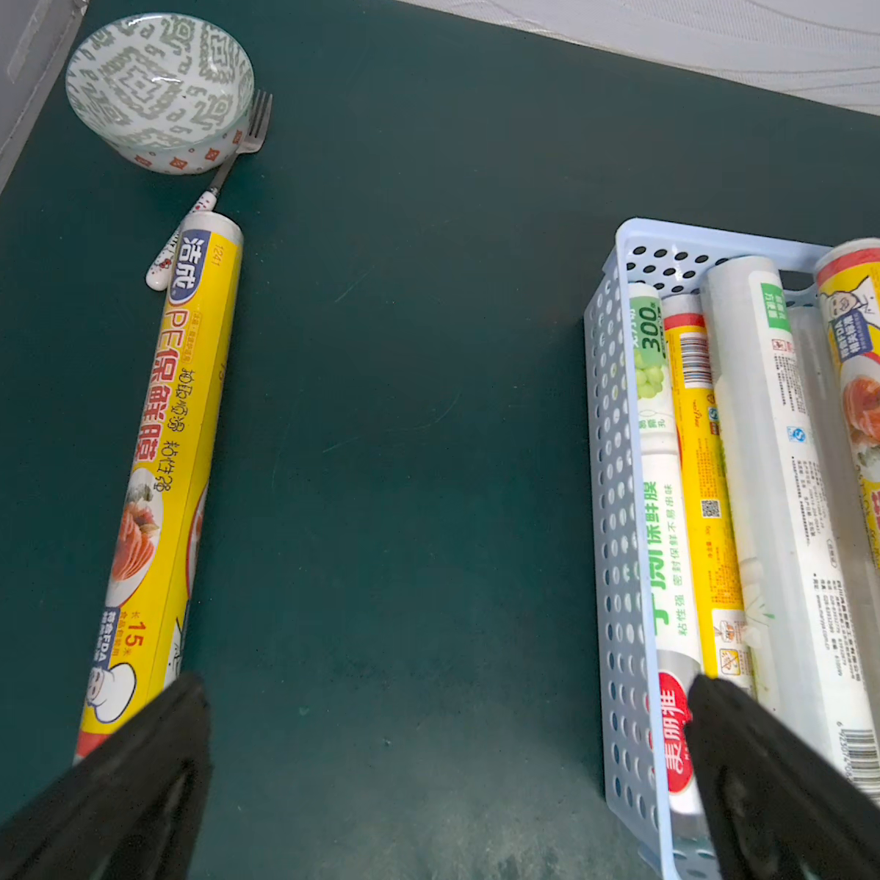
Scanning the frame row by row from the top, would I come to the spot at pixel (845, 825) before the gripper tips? No.
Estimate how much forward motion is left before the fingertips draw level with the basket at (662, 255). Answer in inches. 11.2 inches forward.
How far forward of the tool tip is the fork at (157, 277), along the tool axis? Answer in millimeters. Something like 281 millimeters.
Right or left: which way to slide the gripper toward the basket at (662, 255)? Right, judging by the image.
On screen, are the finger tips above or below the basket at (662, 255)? The finger tips appear below the basket at (662, 255) in the image.
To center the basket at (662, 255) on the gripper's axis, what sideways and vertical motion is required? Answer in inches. Move the gripper 5.4 inches right and 1.3 inches up.
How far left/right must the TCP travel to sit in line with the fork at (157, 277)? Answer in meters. Probably 0.204 meters left.
